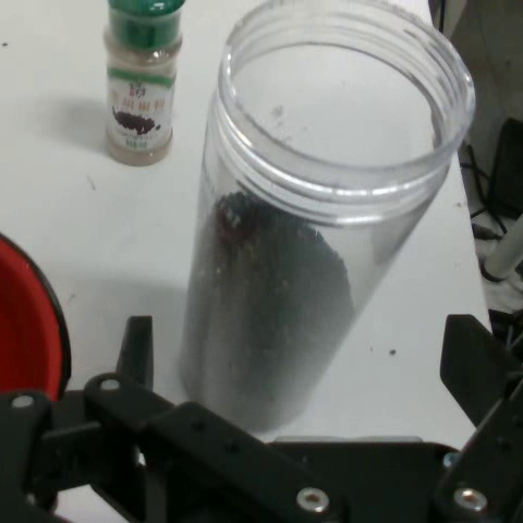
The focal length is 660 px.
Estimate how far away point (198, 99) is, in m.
0.400
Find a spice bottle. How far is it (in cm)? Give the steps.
Position in the image: (143, 35)
Edges: (108, 78), (173, 83)
Size in pixels = sqrt((173 - 108)**2 + (83 - 78)**2) = 65 px
True size ~ 3.2 cm
Distance from the camera = focal length * true size / size in pixels = 660 * 3.2 / 65 = 32.5 cm
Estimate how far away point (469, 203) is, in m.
1.045
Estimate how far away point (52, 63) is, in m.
0.407
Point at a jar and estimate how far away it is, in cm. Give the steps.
Position in the image: (341, 108)
Edges: (202, 163), (395, 251)
Size in pixels = sqrt((395 - 202)**2 + (251 - 163)**2) = 212 px
True size ~ 5.8 cm
Distance from the camera = focal length * true size / size in pixels = 660 * 5.8 / 212 = 18.1 cm
